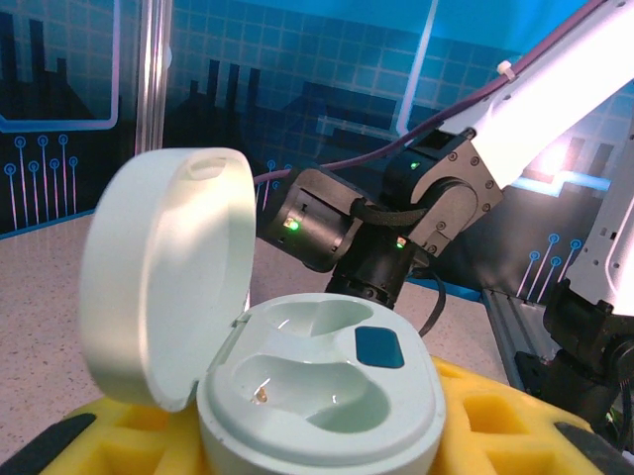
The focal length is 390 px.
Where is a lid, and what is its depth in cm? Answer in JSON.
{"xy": [168, 262], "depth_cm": 6.4}
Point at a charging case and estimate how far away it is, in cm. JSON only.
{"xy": [307, 383], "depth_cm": 6.3}
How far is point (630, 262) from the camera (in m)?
0.336
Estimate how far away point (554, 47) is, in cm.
28.0
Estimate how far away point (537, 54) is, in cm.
28.5
